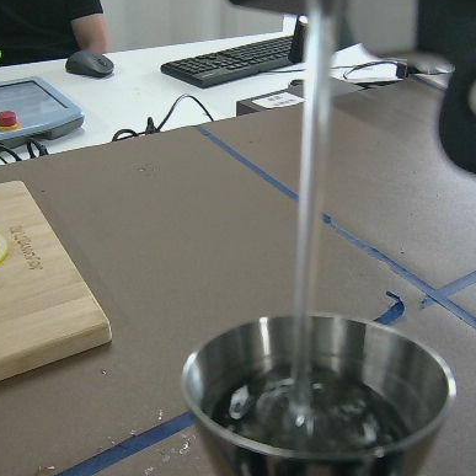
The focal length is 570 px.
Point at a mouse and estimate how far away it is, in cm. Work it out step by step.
Location: (85, 62)
Opposite edges: (67, 60), (113, 67)
Size in the image = sqrt((113 - 67)^2 + (67 - 60)^2) = 47 px
Actual size ≈ 9.5 cm
Depth = focal length * actual size / size in the image = 570 * 9.5 / 47 = 115.2 cm
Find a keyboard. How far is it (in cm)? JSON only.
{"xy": [230, 64], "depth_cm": 123.4}
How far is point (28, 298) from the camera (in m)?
0.404
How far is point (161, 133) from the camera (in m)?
0.698
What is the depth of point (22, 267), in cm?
43.3
